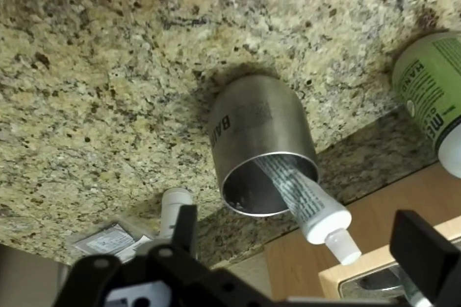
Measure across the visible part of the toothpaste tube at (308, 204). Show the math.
Actual span: about 3.1 cm
Endpoints: (295, 220), (323, 189)
Span in pixels = sqrt((323 - 295)^2 + (220 - 189)^2) = 42 px
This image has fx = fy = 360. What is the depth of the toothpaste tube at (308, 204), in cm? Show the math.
Depth = focal length * actual span / span in pixels = 360 * 3.1 / 42 = 26.6 cm
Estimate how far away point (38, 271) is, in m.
1.023
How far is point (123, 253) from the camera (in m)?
0.535
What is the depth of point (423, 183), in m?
0.333
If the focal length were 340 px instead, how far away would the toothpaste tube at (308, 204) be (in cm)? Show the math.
Depth = focal length * actual span / span in pixels = 340 * 3.1 / 42 = 25.1 cm
